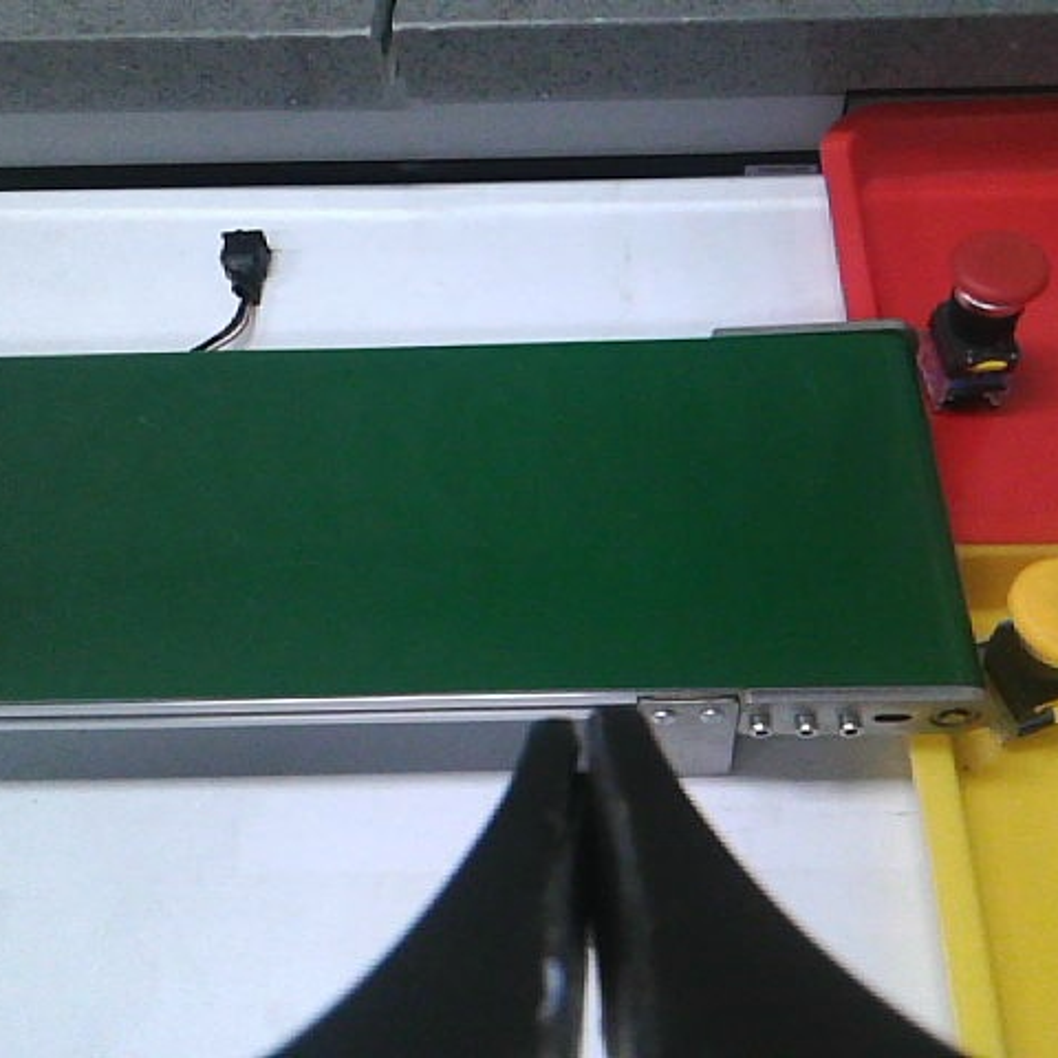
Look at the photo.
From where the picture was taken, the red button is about 426 mm away.
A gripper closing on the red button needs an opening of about 35 mm.
